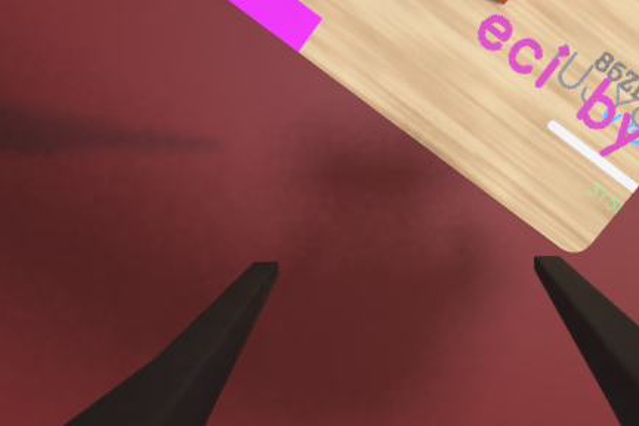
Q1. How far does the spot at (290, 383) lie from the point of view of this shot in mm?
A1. Approx. 281 mm.

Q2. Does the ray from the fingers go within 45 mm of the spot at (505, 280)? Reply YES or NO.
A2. NO.

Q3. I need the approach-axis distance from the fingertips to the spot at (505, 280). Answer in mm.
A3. Approx. 123 mm.

